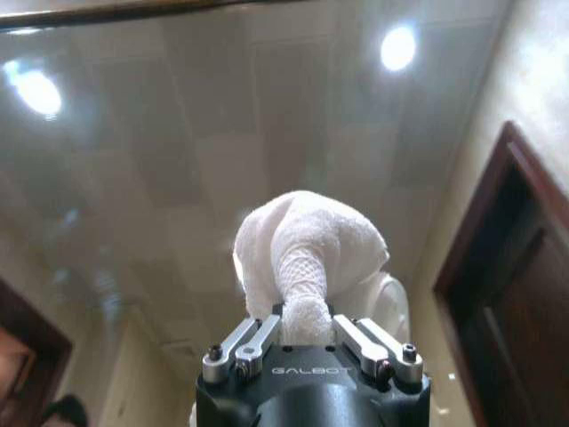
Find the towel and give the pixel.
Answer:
(307, 254)

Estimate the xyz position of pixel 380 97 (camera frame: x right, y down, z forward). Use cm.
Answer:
(35.8, -35.6, 113.5)

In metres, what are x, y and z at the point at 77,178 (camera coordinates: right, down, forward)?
(-0.926, -0.131, 1.256)

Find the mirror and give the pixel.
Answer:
(178, 133)

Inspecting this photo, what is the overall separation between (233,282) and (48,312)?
983mm

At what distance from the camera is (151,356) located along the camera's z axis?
2.016m

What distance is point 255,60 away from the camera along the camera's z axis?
3.354 feet

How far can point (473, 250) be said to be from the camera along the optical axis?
4.109ft

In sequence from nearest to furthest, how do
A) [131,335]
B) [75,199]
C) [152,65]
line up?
[152,65], [75,199], [131,335]

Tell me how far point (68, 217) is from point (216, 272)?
0.747 metres

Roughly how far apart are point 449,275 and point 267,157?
0.982 metres

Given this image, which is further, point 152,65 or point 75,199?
point 75,199

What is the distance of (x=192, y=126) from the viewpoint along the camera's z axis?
115.2cm

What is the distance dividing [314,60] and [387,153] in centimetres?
47.7

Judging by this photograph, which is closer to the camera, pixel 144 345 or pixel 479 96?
pixel 479 96

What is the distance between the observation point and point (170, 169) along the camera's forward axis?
126.0 cm

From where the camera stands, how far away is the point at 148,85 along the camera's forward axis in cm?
105.1

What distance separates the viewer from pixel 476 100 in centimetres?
116.4

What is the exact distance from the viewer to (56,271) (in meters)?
1.590
